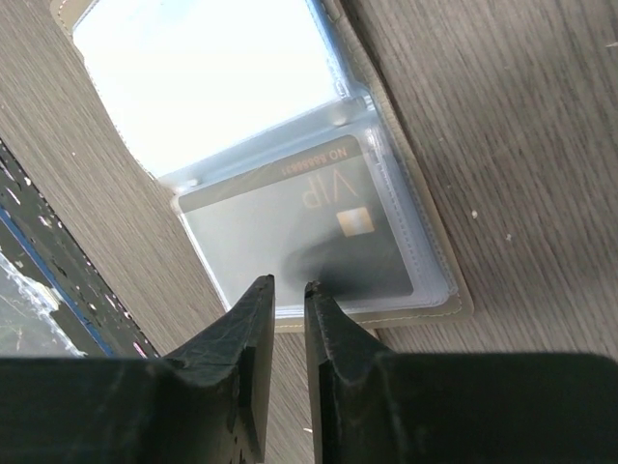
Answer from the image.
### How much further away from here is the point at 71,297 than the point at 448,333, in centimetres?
14.6

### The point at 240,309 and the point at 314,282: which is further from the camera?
point at 314,282

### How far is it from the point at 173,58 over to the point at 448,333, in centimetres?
13.2

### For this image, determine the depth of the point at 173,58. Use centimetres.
13.1

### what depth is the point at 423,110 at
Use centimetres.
11.7

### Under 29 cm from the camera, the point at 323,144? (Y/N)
Y.

